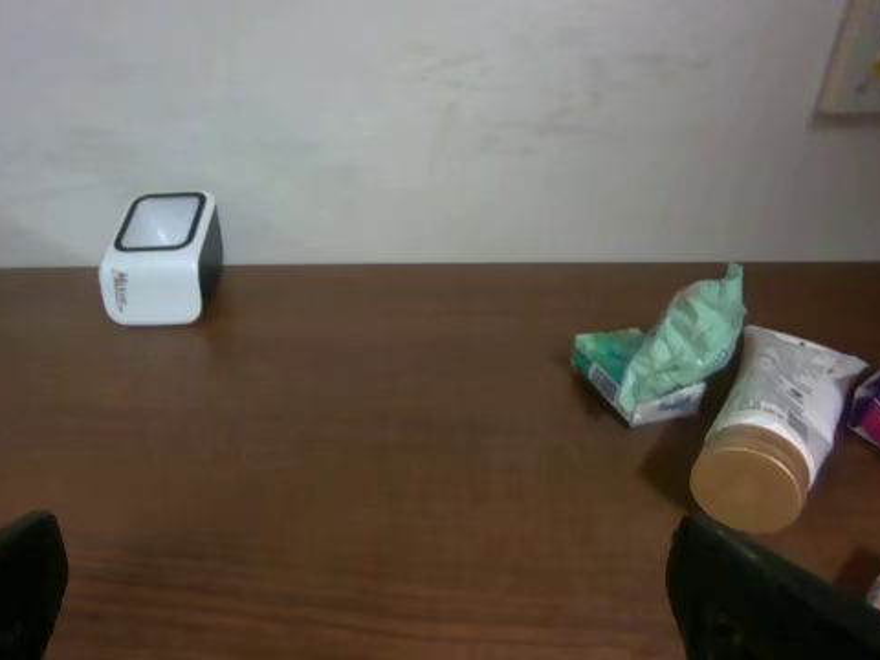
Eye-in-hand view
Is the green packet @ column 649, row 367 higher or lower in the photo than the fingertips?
Higher
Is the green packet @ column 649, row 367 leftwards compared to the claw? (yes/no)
No
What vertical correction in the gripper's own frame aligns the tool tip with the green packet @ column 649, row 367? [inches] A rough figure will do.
4 in down
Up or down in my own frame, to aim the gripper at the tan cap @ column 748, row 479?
Down
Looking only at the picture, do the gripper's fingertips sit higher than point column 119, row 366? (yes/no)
No
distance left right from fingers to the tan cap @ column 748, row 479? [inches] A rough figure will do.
7 in to the right
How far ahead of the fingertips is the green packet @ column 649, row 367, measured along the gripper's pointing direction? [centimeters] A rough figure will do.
24 cm
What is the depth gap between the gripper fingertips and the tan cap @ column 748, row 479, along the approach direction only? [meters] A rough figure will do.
0.16 m
